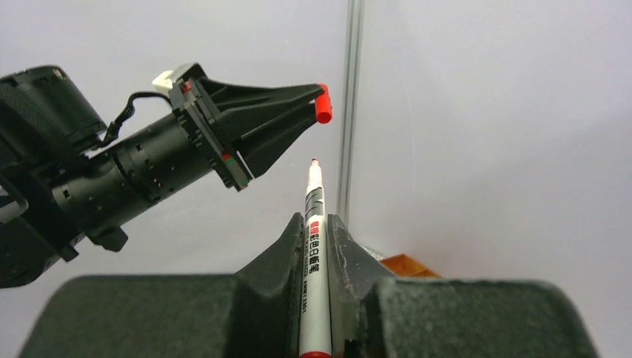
The Euclidean distance from the surface at (579, 27) to the surface at (498, 213) measures 36.6 cm.
Of the surface at (484, 159) and the surface at (579, 27), the one nearer the lens is the surface at (579, 27).
The z-distance from the camera to the surface at (355, 116) is 93.7 cm.
The distance of the surface at (484, 159) from the surface at (355, 116) is about 37.8 cm.
